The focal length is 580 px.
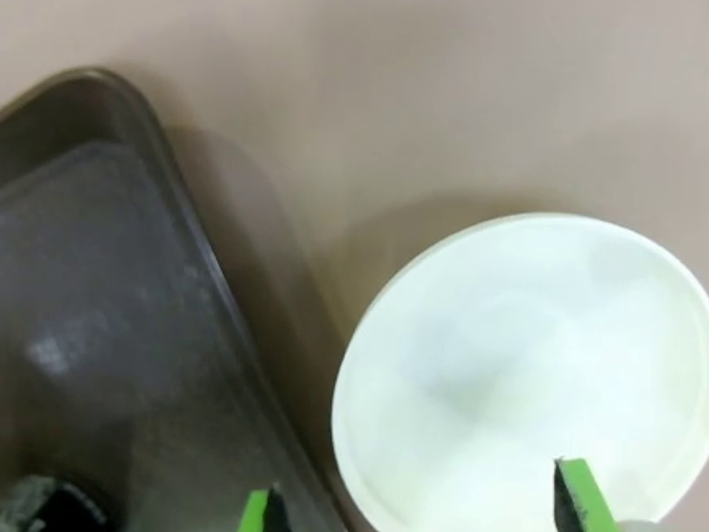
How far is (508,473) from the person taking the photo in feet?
0.619

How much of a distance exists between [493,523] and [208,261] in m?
0.122

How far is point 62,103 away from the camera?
0.533 feet

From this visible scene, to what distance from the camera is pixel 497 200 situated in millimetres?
181

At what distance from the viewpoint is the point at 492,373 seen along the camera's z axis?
0.192 metres

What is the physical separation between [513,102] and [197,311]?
124 millimetres

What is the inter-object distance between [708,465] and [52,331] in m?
0.266

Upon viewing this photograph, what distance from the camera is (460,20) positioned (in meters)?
0.168

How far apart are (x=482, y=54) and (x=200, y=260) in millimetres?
112

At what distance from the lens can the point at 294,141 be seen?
0.180 meters

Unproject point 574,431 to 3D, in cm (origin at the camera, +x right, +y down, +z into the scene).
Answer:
(7.6, 5.8, 18.8)

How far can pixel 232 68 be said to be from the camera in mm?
175

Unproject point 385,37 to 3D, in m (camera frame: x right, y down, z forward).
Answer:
(0.009, -0.070, 0.171)

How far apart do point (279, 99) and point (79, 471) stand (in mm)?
167

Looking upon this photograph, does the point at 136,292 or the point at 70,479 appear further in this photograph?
the point at 70,479

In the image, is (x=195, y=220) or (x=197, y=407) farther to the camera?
(x=197, y=407)

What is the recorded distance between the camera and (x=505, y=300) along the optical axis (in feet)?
0.606

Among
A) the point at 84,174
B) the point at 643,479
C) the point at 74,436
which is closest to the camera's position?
the point at 643,479

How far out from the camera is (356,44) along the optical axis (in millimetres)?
172

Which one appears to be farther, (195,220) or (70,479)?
(70,479)

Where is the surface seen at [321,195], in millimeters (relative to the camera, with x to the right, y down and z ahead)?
(-11, -22, 183)

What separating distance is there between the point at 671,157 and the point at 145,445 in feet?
0.711

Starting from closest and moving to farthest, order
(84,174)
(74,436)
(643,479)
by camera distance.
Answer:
(643,479)
(84,174)
(74,436)
